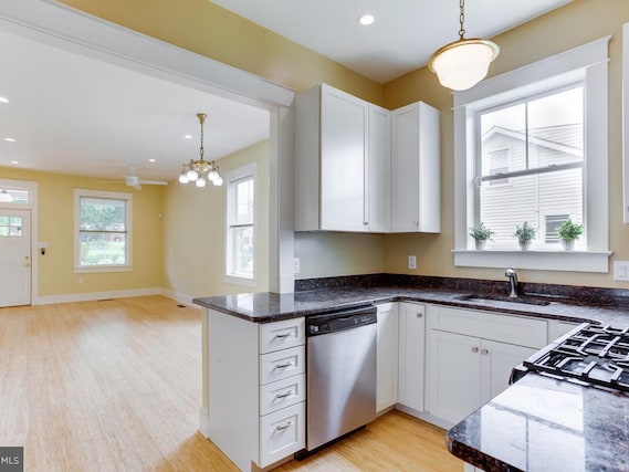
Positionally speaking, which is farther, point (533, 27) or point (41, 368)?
point (41, 368)

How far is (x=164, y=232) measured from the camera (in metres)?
8.42

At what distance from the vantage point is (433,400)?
96.1 inches

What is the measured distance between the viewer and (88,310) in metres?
6.44

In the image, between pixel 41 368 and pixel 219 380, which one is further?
pixel 41 368

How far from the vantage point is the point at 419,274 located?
325cm

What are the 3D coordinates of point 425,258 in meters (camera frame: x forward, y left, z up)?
(3.22, -1.01, -0.20)

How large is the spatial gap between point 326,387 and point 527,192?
2.08 m

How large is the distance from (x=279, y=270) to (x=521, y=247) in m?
1.81

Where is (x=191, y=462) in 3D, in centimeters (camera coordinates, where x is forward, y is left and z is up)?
(205, 74, -136)

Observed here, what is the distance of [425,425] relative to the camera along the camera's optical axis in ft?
8.19

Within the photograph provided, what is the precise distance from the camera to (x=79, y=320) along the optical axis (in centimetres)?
563

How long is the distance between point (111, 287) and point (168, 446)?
671cm

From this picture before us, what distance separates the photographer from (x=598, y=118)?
7.55ft

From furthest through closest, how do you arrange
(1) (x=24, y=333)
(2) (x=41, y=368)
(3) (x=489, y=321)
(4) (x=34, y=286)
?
(4) (x=34, y=286)
(1) (x=24, y=333)
(2) (x=41, y=368)
(3) (x=489, y=321)

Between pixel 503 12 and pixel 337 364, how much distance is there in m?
2.65

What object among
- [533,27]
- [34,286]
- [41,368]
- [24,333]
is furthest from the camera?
[34,286]

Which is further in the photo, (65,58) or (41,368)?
(41,368)

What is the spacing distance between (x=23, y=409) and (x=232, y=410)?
74.5 inches

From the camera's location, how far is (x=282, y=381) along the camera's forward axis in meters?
1.94

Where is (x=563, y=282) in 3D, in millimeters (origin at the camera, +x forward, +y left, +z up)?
(2450, -1705, -319)

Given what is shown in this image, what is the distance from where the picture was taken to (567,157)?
2.52 m

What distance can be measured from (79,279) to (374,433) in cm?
751
